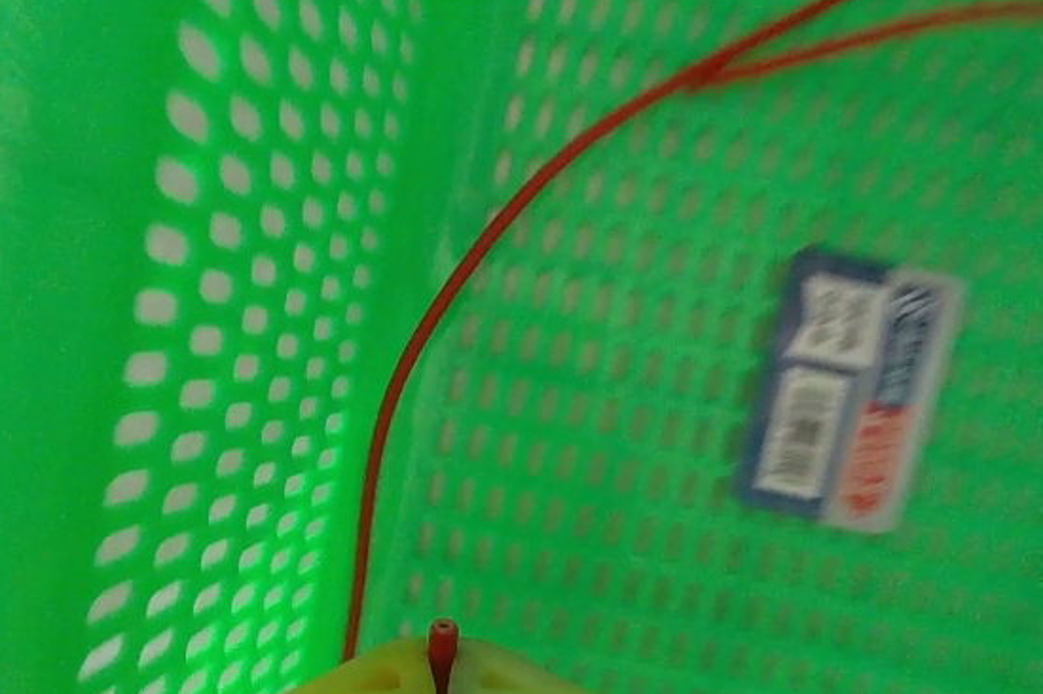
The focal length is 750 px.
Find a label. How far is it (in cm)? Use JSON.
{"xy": [867, 328], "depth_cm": 15.1}
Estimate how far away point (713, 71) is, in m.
0.149
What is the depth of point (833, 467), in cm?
15.4
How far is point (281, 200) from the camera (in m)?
0.108
